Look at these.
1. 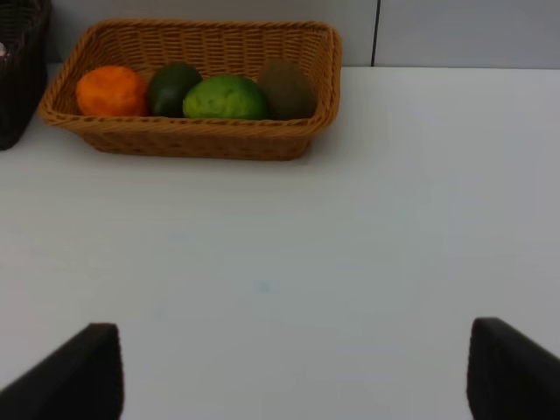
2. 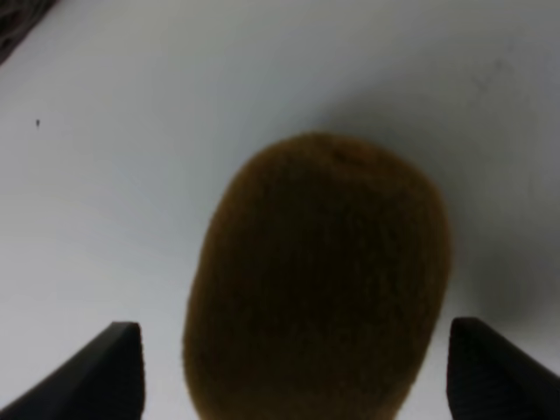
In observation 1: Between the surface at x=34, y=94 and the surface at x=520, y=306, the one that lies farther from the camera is the surface at x=34, y=94.
